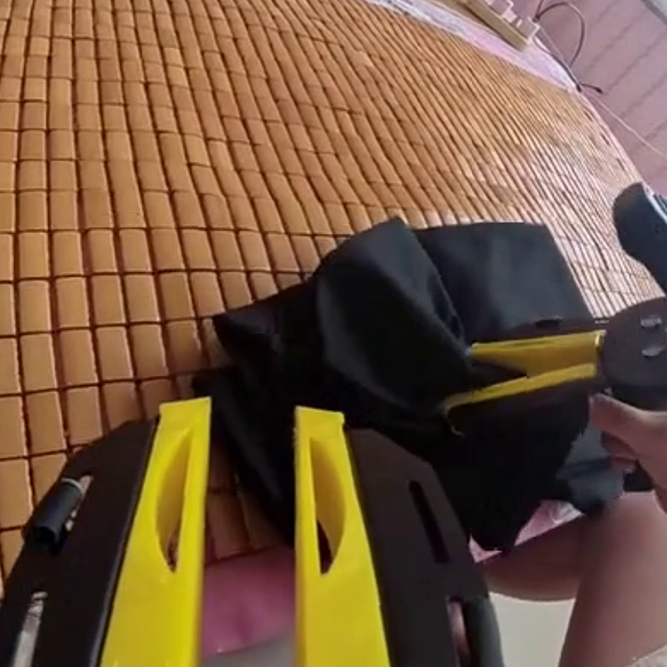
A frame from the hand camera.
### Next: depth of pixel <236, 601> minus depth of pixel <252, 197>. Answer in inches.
Roughly -7.1in.

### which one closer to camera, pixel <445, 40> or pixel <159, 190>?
Pixel <159, 190>.

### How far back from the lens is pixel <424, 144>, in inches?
Roughly 26.4in.

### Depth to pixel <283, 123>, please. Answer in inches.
Roughly 21.2in.

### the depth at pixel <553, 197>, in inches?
Roughly 32.0in.

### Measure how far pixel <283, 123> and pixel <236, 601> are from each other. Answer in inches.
Roughly 19.4in.

